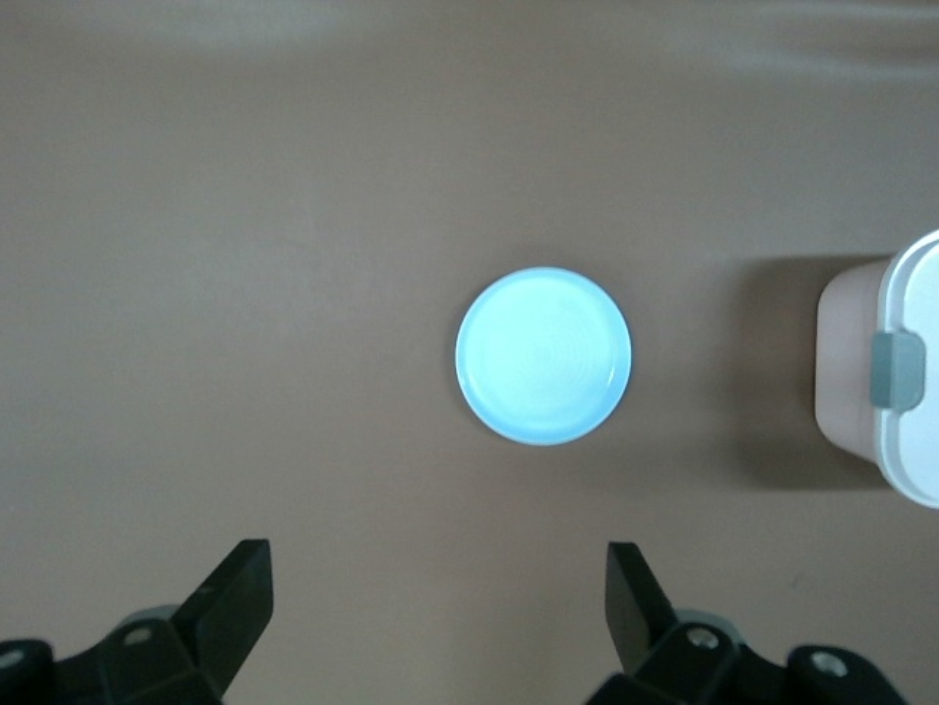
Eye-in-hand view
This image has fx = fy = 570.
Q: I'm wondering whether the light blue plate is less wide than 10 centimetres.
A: no
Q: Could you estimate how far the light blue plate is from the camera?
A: Approximately 61.4 centimetres.
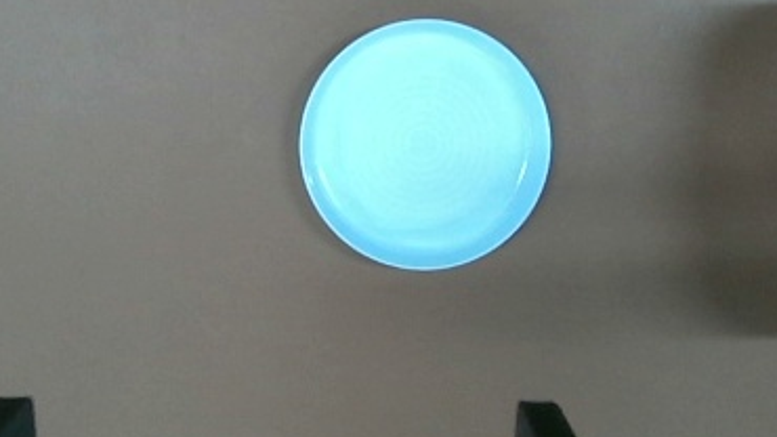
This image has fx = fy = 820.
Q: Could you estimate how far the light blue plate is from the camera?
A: Approximately 61.5 centimetres.
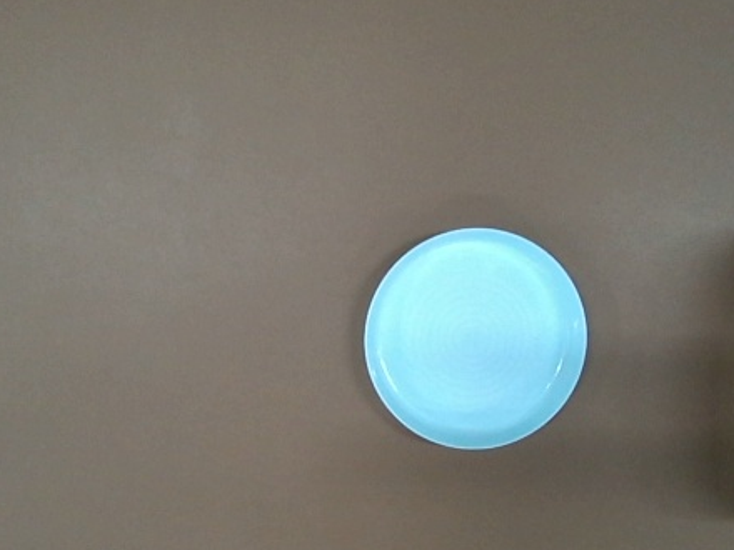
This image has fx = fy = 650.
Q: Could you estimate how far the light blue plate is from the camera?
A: Approximately 55.2 centimetres.
